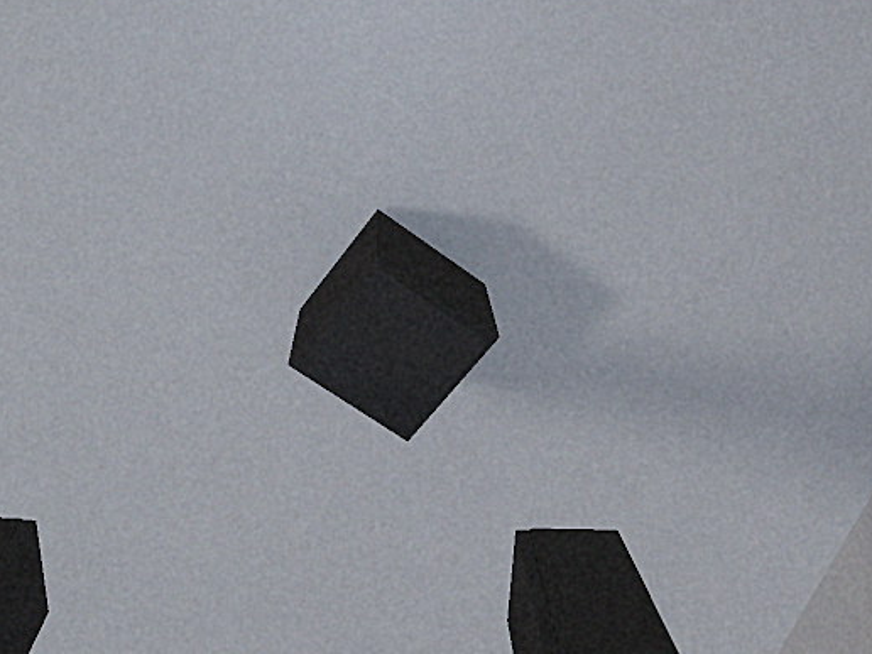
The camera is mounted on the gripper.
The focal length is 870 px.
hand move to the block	right by 0.5 in, up by 0.4 in and forward by 1.6 in
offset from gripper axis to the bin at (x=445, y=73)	right by 0.9 in and up by 1.8 in
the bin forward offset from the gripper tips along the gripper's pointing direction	2.5 in
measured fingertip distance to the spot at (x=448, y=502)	3.1 in
